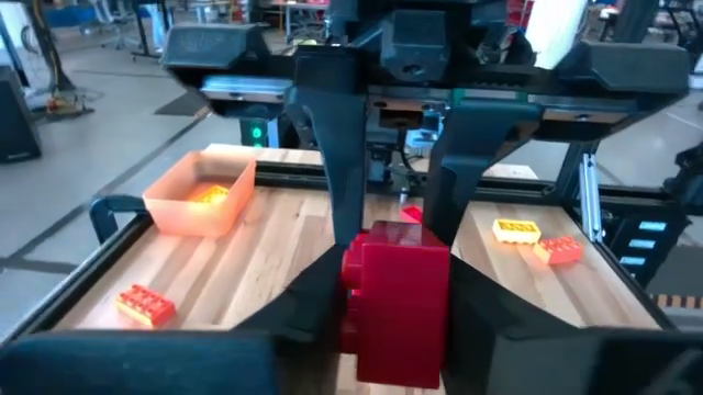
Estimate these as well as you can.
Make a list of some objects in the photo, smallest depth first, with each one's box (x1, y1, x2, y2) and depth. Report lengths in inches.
- orange toy brick: [116, 284, 176, 328], 16.0 in
- orange plastic bin: [143, 150, 256, 238], 24.4 in
- office chair: [90, 0, 141, 50], 222.1 in

